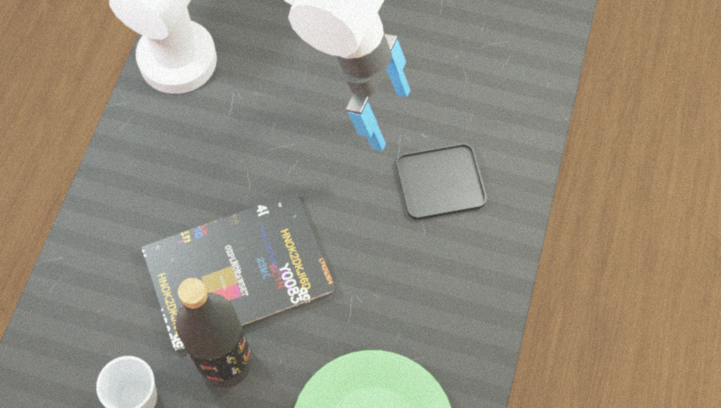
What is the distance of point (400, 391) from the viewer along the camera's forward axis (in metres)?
1.33

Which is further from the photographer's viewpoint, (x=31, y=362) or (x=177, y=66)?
(x=177, y=66)

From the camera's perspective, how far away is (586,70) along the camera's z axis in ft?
7.83

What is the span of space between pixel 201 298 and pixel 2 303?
48.50 inches

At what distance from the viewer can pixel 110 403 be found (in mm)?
1270

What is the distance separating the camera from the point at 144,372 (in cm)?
129.9

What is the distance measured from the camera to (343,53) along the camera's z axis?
47.20 inches

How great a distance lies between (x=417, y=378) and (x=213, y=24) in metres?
0.67

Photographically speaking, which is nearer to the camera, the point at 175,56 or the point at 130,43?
the point at 175,56

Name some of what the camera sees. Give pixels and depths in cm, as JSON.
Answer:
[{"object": "tray", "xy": [440, 181], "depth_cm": 146.5}, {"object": "bottle", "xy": [212, 335], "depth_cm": 115.1}]

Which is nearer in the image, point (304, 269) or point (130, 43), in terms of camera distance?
point (304, 269)

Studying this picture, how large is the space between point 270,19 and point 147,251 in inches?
17.57

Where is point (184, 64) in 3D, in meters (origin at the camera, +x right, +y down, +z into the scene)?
(-0.275, -0.218, 1.504)

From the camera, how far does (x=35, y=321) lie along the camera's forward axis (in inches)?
54.15

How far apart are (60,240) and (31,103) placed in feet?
3.38

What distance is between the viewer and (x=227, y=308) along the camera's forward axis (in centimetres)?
117.1

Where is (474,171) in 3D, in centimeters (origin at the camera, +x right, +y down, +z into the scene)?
(17.3, -5.0, 147.2)

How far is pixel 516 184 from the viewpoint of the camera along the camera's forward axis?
4.813ft
